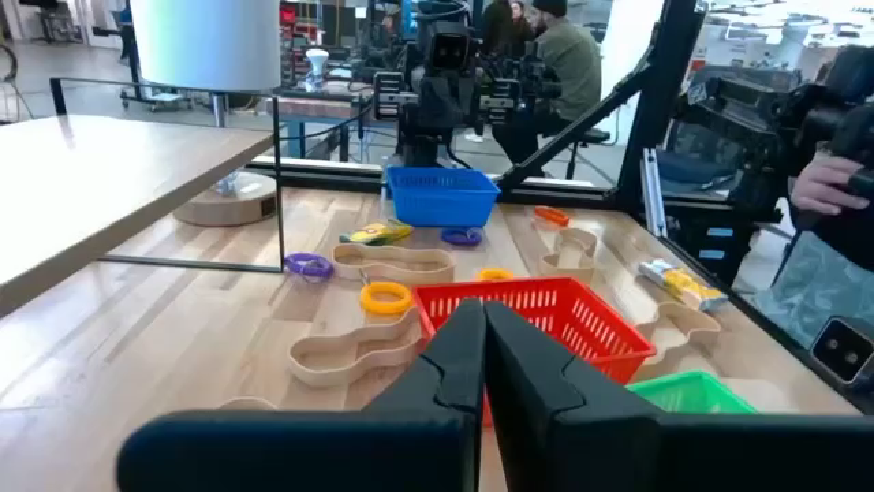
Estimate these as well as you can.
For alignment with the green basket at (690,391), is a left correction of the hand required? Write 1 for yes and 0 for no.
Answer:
0
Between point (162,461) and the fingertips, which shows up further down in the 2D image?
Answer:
In the 2D image, point (162,461) appears further down.
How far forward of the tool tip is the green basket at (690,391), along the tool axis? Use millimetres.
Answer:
Around 155mm forward.
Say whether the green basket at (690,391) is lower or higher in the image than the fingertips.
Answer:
In the image, the green basket at (690,391) appears lower than the fingertips.
